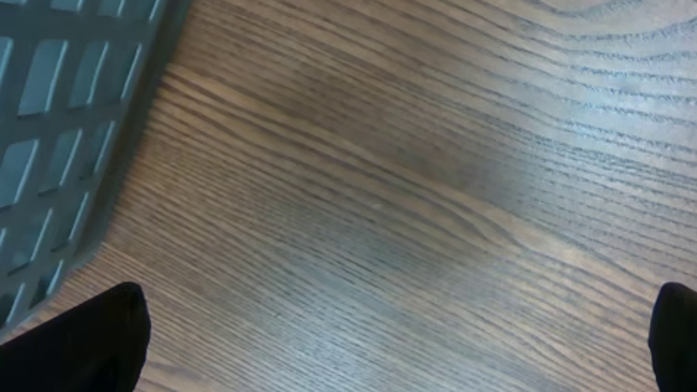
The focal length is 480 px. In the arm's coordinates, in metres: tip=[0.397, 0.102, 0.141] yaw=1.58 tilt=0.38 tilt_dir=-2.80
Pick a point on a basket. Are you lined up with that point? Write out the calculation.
Basket: pixel (40, 50)
Going straight down, the gripper lands at: (428, 180)
Offset right in the image ≈ -0.119 m
Offset up in the image ≈ 0.055 m
Image right, in the arm's axes = (cos(yaw), sin(yaw)) = (cos(1.58), sin(1.58)) = (-0.009, 1.000)
Image up, in the arm's axes = (-sin(yaw), cos(yaw)) = (-1.000, -0.009)
Move = offset right × image right + offset up × image up = -0.119 × (-0.009, 1.000) + 0.055 × (-1.000, -0.009) = (-0.054, -0.119) m
Target = tip + move = (0.397, 0.102) + (-0.054, -0.119) = (0.343, -0.017) m
Distance to move = √((-0.054)² + (-0.119)²) = 0.131 m
Lined up (within 0.02 m)? 0.131 ≥ 0.02, so no
